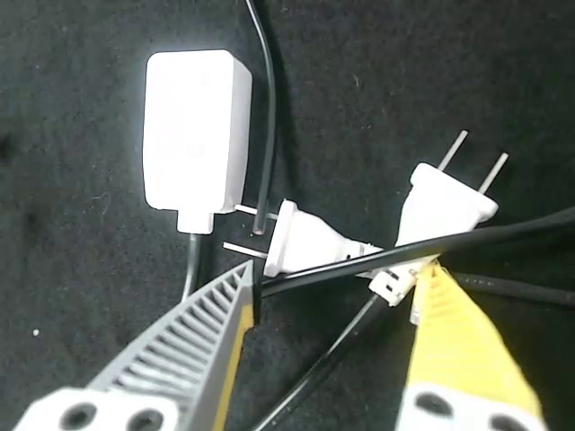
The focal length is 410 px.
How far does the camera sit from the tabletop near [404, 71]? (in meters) about 0.130 m
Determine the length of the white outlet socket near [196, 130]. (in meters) about 0.057 m
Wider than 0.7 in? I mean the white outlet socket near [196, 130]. yes
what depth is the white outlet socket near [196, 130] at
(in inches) about 5.0 in
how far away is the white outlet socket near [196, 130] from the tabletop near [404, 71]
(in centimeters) about 6.8 cm
